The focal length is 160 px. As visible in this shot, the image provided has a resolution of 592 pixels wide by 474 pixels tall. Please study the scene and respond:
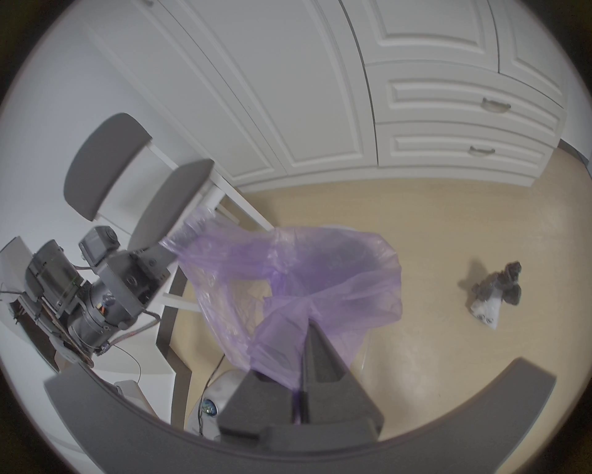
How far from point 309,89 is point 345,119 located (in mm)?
146

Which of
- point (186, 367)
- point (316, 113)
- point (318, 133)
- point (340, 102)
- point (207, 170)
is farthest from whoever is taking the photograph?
point (186, 367)

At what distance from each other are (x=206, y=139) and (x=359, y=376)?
1.065 metres

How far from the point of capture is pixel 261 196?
89.7 centimetres

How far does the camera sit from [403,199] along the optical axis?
1.742 feet

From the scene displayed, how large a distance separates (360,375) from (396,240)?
1.432 feet

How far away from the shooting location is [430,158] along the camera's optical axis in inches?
17.07

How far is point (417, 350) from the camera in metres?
0.319

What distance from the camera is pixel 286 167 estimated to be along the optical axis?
69.0cm

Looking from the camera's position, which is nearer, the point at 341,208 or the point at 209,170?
the point at 209,170

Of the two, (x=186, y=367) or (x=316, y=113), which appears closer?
(x=316, y=113)

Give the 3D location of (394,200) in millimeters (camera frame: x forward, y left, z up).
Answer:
(546, -377, 140)

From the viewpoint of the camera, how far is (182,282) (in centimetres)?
83.5

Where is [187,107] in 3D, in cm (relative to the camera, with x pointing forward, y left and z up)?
(44.9, 43.6, 51.8)

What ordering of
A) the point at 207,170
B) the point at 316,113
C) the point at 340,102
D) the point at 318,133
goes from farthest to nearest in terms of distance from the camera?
the point at 318,133
the point at 316,113
the point at 340,102
the point at 207,170

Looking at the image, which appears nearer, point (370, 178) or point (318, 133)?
point (318, 133)

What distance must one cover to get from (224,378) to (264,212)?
2.333 ft

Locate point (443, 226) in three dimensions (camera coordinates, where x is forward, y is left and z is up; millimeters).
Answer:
(424, -504, 39)

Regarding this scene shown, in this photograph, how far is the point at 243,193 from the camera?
99.4 centimetres

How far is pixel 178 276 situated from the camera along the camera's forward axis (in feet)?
2.661

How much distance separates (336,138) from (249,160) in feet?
1.344

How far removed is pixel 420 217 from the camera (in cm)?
47.5

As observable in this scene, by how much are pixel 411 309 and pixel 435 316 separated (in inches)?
3.07
